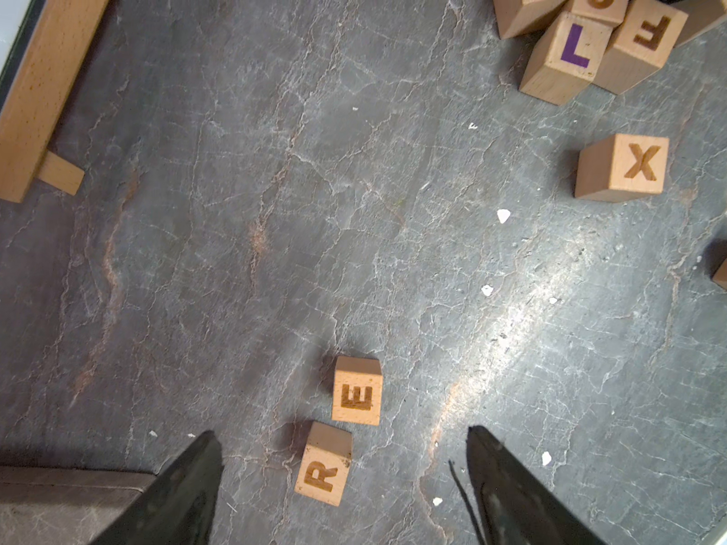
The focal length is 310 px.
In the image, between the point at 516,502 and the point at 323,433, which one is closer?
the point at 516,502

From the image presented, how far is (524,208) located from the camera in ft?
0.71

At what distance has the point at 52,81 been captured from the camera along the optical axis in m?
0.16

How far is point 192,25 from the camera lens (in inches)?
8.19

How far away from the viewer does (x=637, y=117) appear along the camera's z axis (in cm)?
21.5

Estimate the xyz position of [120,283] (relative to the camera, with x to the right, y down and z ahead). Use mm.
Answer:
(-181, 8, 215)

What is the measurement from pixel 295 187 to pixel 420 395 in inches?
6.46

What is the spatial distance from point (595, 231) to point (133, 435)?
0.36 m

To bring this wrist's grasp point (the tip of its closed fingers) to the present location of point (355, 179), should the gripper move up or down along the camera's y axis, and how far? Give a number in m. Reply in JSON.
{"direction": "up", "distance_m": 0.111}

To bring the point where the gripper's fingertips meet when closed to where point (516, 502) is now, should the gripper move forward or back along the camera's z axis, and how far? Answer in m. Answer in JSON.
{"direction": "back", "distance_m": 0.024}

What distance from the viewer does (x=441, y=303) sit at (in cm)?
21.9

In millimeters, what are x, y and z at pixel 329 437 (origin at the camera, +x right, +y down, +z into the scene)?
(-24, 104, 206)

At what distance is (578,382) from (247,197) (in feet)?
0.85

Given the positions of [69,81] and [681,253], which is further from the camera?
[681,253]

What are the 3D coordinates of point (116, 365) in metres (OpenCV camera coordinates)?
(-0.186, 0.065, 0.217)

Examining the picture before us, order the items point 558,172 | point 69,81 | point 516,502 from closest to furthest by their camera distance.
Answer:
point 516,502, point 69,81, point 558,172

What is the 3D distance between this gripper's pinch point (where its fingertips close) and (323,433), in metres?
0.13

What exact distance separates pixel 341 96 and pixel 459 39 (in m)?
0.09

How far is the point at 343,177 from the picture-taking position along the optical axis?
21.4cm

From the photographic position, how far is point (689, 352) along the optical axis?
0.22 metres

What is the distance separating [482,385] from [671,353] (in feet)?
0.42

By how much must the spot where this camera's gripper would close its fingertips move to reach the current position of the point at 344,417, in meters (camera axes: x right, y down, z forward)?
(-0.006, 0.035, 0.096)

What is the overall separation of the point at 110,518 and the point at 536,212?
0.34m

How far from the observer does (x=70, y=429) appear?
0.718 feet

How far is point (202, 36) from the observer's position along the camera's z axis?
209 mm

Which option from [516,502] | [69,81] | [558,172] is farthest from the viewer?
[558,172]

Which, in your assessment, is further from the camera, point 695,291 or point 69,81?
point 695,291
